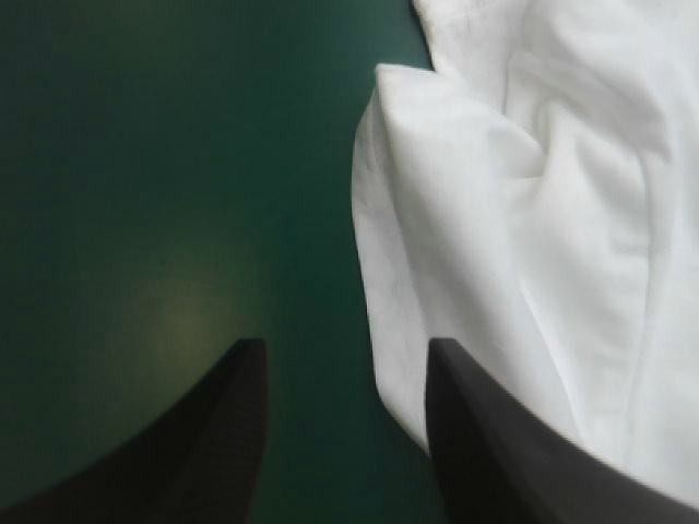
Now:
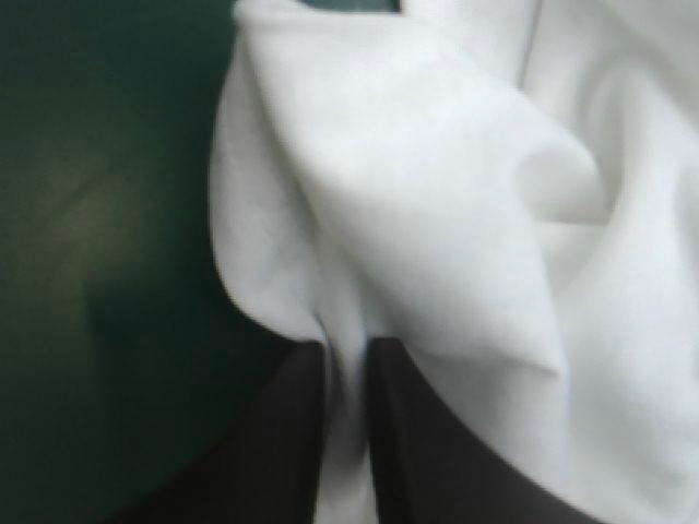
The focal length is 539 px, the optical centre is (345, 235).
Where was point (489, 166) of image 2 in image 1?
[493, 147]
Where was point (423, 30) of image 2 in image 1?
[454, 83]
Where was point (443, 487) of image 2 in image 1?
on the gripper
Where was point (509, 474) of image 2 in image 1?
on the gripper
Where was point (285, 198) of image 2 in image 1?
[385, 168]
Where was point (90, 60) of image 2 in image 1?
[295, 106]
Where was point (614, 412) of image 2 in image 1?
[582, 288]
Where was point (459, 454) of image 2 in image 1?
on the gripper
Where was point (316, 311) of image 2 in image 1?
[402, 231]
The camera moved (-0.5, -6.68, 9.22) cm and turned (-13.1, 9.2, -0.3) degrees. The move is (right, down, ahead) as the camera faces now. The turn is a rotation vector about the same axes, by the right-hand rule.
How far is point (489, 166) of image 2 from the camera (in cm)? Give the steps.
In image 1: (493, 147)
Lens distortion: small
Without the rotation = (493, 147) rotated by (13.1, -9.2, 0.3) degrees = (410, 19)
Shift in y = 19 - 166 = -147 px
Pixels from centre = 19 - 235 = -216 px
Depth = (focal length · move down - pixels from centre · move ahead) / shift = (539 · (-6.68) - (-216) · 9.22) / (-147) = (-3600.52 - (-1991.52)) / (-147) = -1609 / (-147) = 10.9 cm
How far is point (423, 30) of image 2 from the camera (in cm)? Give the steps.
In image 1: (454, 83)
Lens distortion: small
Without the rotation = (454, 83) rotated by (13.1, -9.2, 0.3) degrees = (373, -57)
Shift in y = -57 - 30 = -87 px
Pixels from centre = -57 - 235 = -292 px
Depth = (focal length · move down - pixels from centre · move ahead) / shift = (539 · (-6.68) - (-292) · 9.22) / (-87) = (-3600.52 - (-2692.24)) / (-87) = -908.28 / (-87) = 10.4 cm
